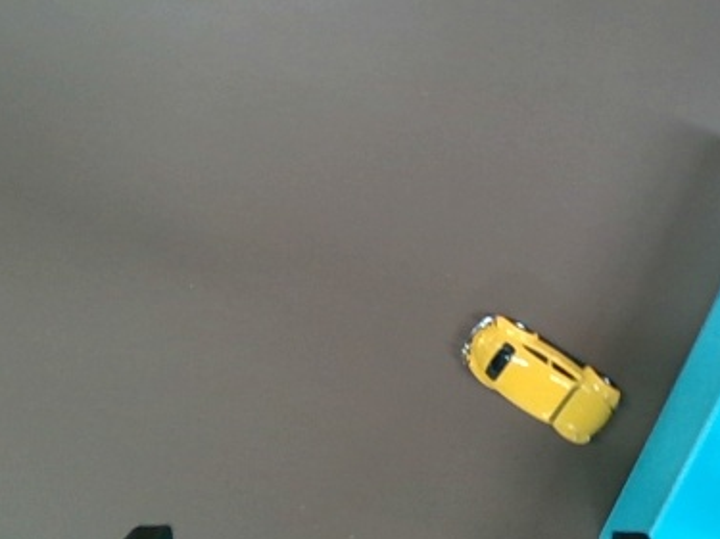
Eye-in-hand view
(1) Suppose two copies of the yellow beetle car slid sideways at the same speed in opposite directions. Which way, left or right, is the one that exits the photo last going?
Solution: Left.
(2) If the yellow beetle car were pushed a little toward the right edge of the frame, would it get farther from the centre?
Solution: Yes.
